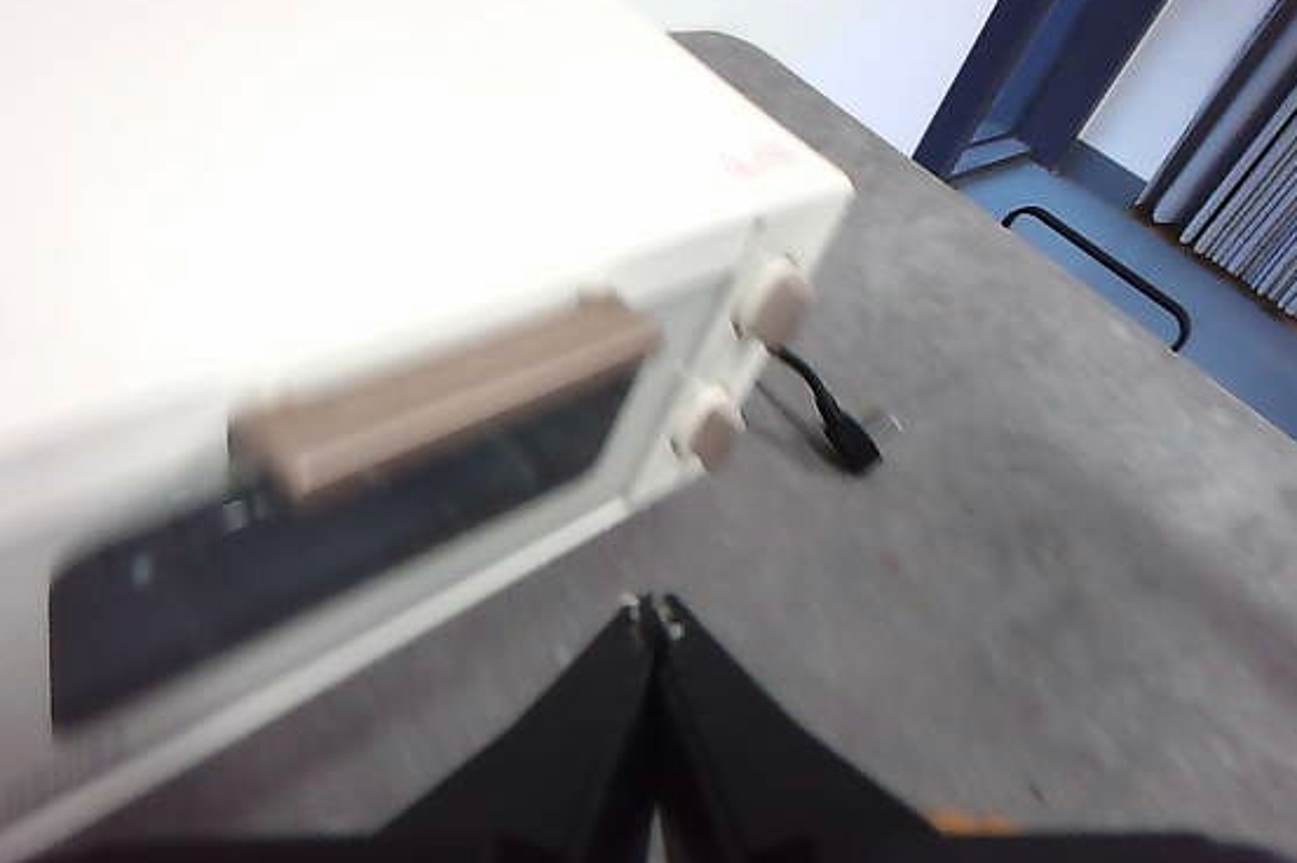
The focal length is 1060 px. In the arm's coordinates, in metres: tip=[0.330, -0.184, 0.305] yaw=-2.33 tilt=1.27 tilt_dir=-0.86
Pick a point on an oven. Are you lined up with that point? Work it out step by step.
Oven: at (235, 205)
Where the gripper would land, going straight down: below the image
Error right in the image ~ -0.099 m
Error up in the image ~ 0.190 m
Image right, in the arm's axes = (cos(yaw), sin(yaw)) = (cos(-2.33), sin(-2.33)) = (-0.688, -0.725)
Image up, in the arm's axes = (-sin(yaw), cos(yaw)) = (0.725, -0.688)
Move = error right * image right + error up * image up = -0.099 * (-0.688, -0.725) + 0.190 * (0.725, -0.688) = (0.206, -0.059) m
Goal = tip + move = (0.330, -0.184) + (0.206, -0.059) = (0.536, -0.243) m
Distance to move = sqrt(0.206**2 + (-0.059)**2) = 0.214 m
Lined up (within 0.02 m)? 0.214 >= 0.02, so no
